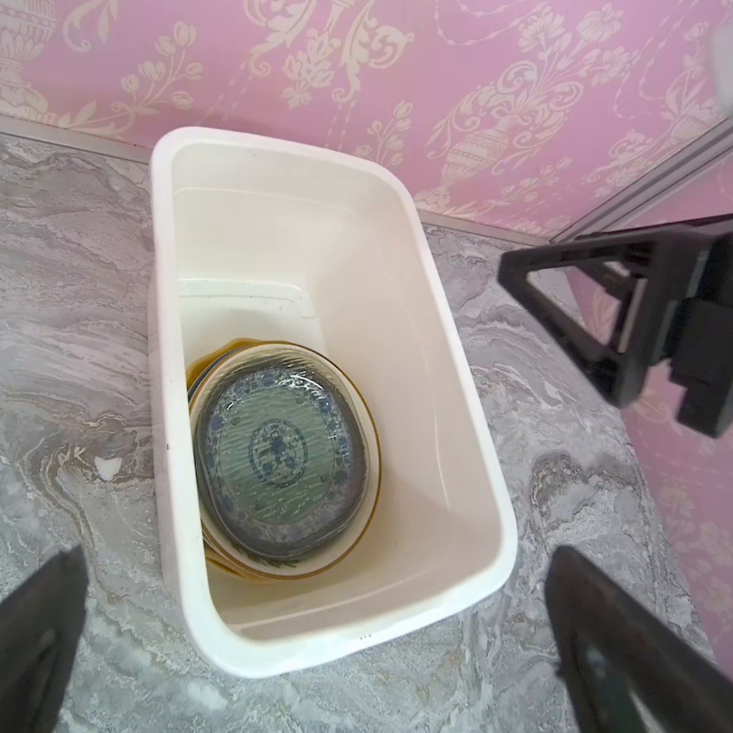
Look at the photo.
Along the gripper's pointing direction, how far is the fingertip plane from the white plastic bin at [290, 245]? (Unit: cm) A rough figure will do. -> approximately 41 centimetres
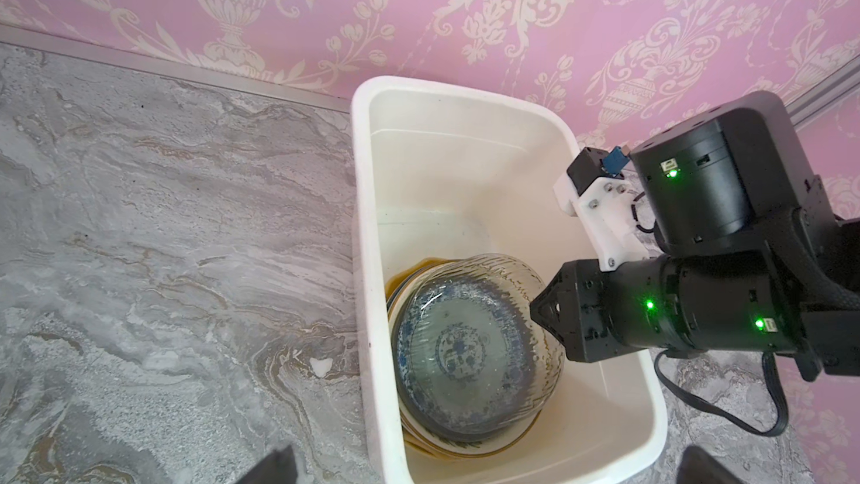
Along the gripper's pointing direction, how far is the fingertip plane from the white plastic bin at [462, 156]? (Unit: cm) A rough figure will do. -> approximately 38 centimetres
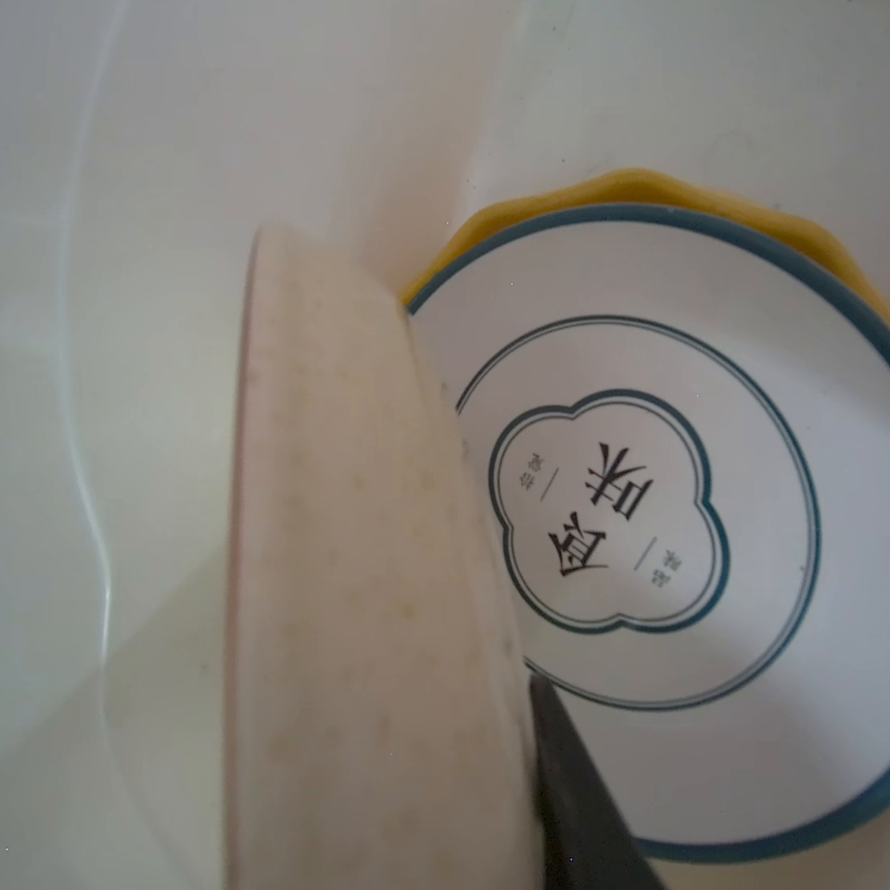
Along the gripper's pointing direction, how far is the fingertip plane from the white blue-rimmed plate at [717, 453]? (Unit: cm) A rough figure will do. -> approximately 6 centimetres
